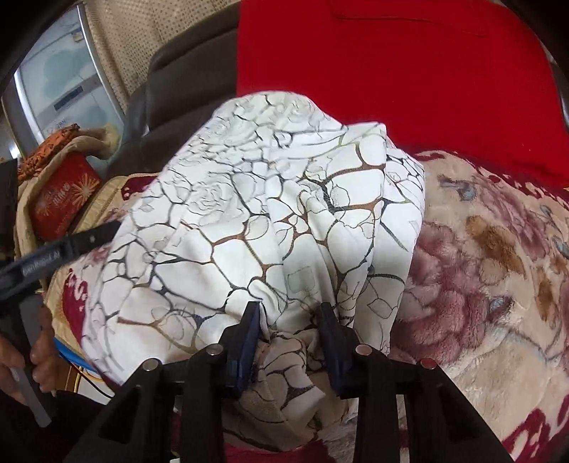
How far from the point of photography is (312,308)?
108 millimetres

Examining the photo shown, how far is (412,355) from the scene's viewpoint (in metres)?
0.105

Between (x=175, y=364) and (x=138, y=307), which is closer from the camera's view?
(x=175, y=364)

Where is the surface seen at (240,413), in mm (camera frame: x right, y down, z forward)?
(-19, 68, 70)

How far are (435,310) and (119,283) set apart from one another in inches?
7.97

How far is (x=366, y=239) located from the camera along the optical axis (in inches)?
4.36

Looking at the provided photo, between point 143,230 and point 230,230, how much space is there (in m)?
0.070

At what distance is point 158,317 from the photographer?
0.095 meters

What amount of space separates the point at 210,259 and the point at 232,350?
0.052 metres

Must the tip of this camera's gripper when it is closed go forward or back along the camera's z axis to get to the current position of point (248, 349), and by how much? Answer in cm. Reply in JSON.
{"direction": "back", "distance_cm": 4.7}

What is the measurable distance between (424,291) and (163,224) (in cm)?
18.7

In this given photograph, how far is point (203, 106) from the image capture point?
0.525m

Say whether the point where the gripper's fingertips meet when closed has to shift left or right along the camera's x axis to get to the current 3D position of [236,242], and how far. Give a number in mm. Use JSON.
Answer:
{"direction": "left", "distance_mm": 28}

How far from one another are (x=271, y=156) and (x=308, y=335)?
0.433 ft

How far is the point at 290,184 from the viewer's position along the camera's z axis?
136 mm

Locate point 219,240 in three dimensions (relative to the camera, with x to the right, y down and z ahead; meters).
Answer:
(-0.037, -0.005, 0.117)

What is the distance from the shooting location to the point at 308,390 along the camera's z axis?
0.079m

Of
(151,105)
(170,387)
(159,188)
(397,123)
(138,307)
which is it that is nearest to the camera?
(170,387)

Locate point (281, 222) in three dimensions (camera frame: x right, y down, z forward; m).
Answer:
(-0.003, -0.015, 0.123)

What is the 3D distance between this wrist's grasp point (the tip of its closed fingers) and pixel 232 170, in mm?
113

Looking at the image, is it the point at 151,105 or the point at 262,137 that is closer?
the point at 262,137

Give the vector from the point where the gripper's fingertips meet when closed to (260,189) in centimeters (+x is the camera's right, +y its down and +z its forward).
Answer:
(-1.8, -7.6, 1.2)

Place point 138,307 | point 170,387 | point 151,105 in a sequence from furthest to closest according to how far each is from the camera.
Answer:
point 151,105
point 138,307
point 170,387

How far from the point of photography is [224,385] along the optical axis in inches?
2.43

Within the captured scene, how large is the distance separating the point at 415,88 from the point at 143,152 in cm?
83.9

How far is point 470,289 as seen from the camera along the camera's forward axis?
11.2 centimetres

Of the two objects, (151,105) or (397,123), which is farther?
(151,105)
